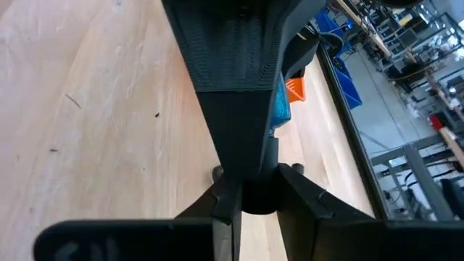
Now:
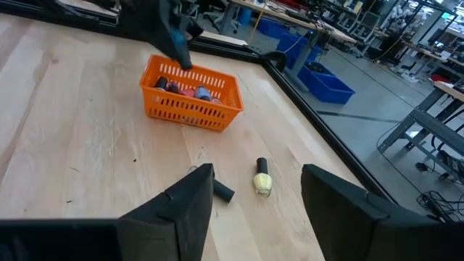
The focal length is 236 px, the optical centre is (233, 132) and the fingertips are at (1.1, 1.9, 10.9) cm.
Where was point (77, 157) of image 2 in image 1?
[82, 84]
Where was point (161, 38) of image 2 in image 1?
out of view
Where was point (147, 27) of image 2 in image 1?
out of view
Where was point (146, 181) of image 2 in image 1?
[165, 152]
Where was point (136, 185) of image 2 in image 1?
[151, 154]
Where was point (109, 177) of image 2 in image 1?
[119, 131]
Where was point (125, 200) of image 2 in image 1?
[132, 171]
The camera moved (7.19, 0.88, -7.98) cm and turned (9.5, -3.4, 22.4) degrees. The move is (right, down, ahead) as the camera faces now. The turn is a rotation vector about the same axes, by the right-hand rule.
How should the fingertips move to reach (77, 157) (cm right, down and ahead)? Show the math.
In image 1: (82, 84)
Lens distortion: small
Corrected for the turn = (82, 84) rotated by (-9.5, 3.4, -22.4) degrees = (102, 180)
Disparity in x = 102 - 77 = 25 px
Pixels from centre = 102 - 233 = -131 px
Depth = (focal length * move right - pixels from centre * move ahead) / disparity = (236 * 7.19 - (-131) * (-7.98)) / 25 = (1696.84 - 1045.38) / 25 = 651.46 / 25 = 26.1 cm
Right of the camera ≈ -17.5 cm
Down from the camera ≈ 2.8 cm
Offset = (right, down, depth) - fingertips = (-17.5, 2.8, 26.1) - (1.1, 1.9, 10.9) = (-18.6, 0.9, 15.2) cm
Between the fingers? no
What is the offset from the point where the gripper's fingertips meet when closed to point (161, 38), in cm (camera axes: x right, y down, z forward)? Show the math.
In image 1: out of view, so can't triangulate
Depth ≈ 30.1 cm
Right of the camera = (x - centre x) * depth / focal length = (161 - 233) * 30.1 / 236 = -9.2 cm
Down from the camera = (y - centre y) * depth / focal length = (38 - 132) * 30.1 / 236 = -12.0 cm
Offset = (right, down, depth) - fingertips = (-9.2, -12.0, 30.1) - (1.1, 1.9, 10.9) = (-10.3, -13.9, 19.2) cm
Between the fingers? no
